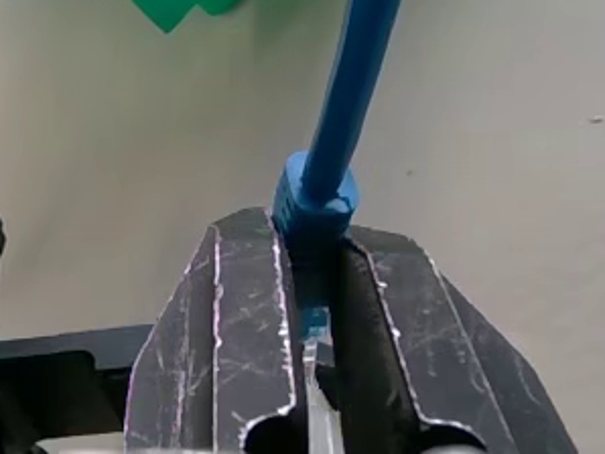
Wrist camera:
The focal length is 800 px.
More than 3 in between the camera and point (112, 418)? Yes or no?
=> Yes
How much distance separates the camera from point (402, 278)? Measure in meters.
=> Approx. 0.082 m
